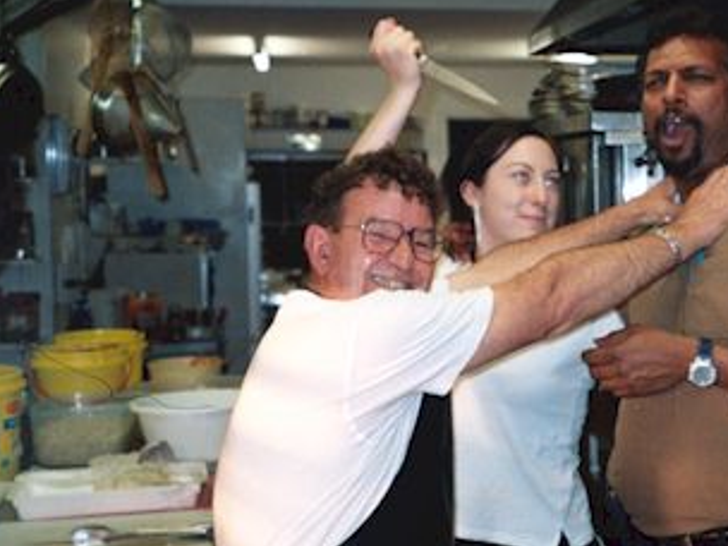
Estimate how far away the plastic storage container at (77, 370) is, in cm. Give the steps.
Endpoints: (29, 373), (127, 375)
True size ~ 26.2 cm
Size in the image = sqrt((127 - 29)**2 + (375 - 373)**2) = 98 px
Focal length ~ 1400 px
Distance = focal length * true size / size in the image = 1400 * 26.2 / 98 = 374.3 cm
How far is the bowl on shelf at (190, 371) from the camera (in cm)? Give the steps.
Endpoints: (148, 375), (222, 369)
True size ~ 21.8 cm
Size in the image = sqrt((222 - 148)**2 + (375 - 369)**2) = 74 px
Distance = focal length * true size / size in the image = 1400 * 21.8 / 74 = 412.4 cm
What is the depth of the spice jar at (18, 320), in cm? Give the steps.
Endpoints: (21, 292), (21, 342)
True size ~ 19.5 cm
Size in the image = 342 - 292 = 50 px
Distance = focal length * true size / size in the image = 1400 * 19.5 / 50 = 546.0 cm
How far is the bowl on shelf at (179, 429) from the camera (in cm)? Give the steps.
Endpoints: (130, 403), (235, 402)
True size ~ 25.3 cm
Size in the image = sqrt((235 - 130)**2 + (403 - 402)**2) = 105 px
Distance = focal length * true size / size in the image = 1400 * 25.3 / 105 = 337.3 cm
